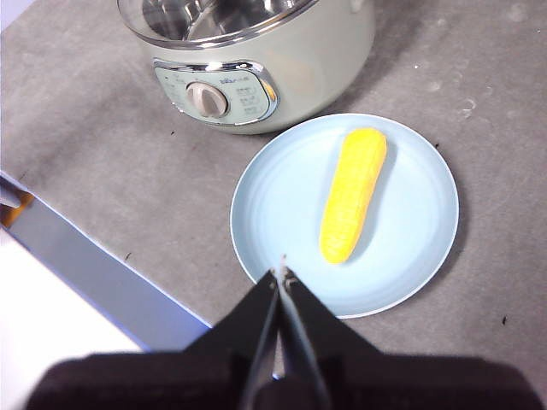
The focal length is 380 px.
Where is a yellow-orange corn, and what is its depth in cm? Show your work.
Position in the image: (352, 193)
Edge pixels: (327, 262), (370, 128)
Apparent size = sqrt((370 - 327)^2 + (262 - 128)^2) = 141 px
Physical size: about 12.8 cm
Distance from the camera = focal length * physical size / apparent size = 380 * 12.8 / 141 = 34.5 cm
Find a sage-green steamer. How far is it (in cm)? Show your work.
Position in the image: (316, 64)
Edge pixels: (153, 67), (361, 67)
Apparent size = 361 - 153 = 208 px
Physical size: about 20.5 cm
Distance from the camera = focal length * physical size / apparent size = 380 * 20.5 / 208 = 37.5 cm
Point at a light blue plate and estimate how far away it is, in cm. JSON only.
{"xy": [419, 240], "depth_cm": 32.7}
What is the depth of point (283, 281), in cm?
11.7
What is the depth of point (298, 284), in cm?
11.6
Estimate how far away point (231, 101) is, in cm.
35.8
